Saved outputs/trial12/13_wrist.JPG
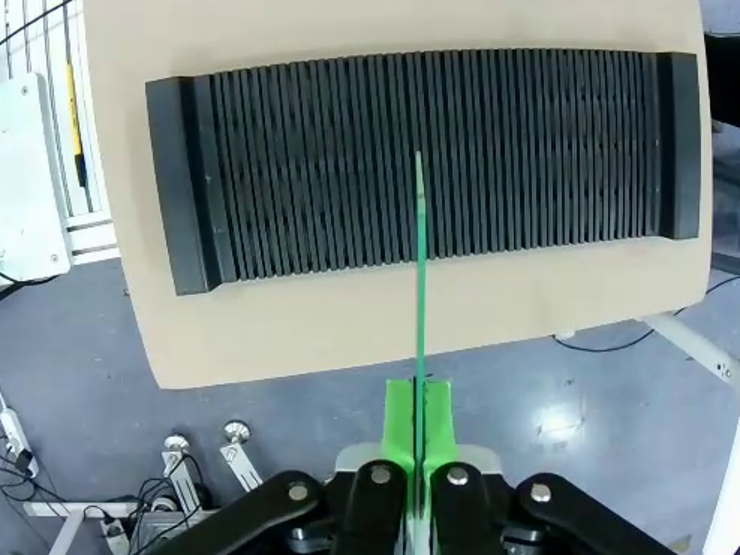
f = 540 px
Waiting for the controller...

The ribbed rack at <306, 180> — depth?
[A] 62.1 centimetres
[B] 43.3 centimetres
B
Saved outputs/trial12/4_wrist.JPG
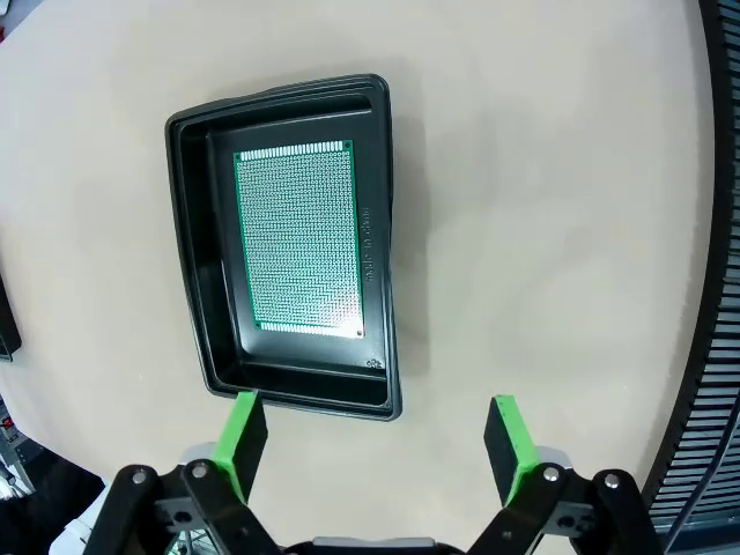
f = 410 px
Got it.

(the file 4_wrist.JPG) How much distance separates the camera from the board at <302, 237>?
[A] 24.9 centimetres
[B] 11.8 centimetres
A
